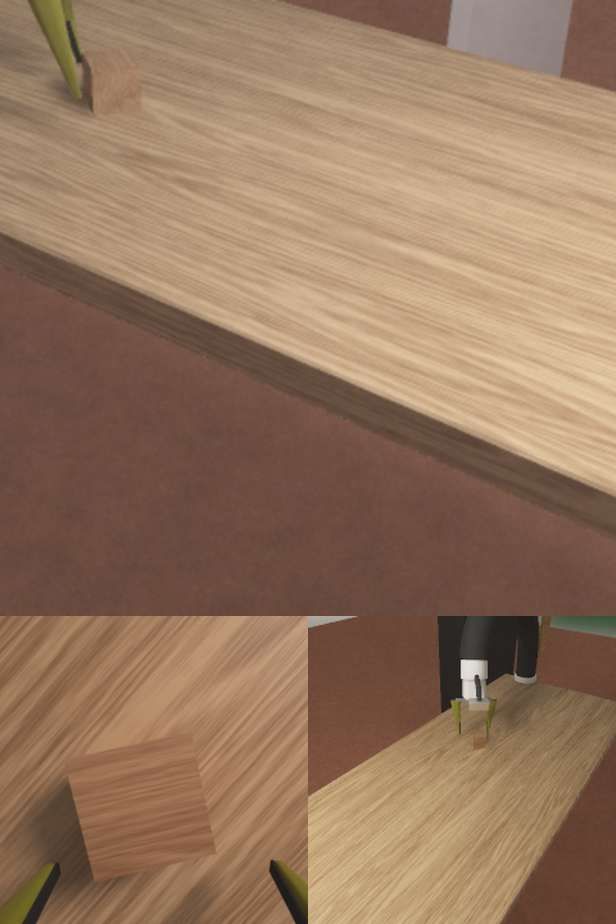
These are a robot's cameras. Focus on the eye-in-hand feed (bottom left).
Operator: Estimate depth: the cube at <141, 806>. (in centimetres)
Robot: Close to 8.8 centimetres.
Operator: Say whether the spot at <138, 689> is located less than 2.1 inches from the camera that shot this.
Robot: No
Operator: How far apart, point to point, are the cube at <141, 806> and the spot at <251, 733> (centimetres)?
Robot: Straight line: 6.5 centimetres.
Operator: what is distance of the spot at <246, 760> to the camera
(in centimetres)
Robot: 12.5 centimetres or so.
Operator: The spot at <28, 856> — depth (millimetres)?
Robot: Roughly 130 millimetres.
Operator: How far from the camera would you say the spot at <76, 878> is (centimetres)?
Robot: It's roughly 13.1 centimetres from the lens.
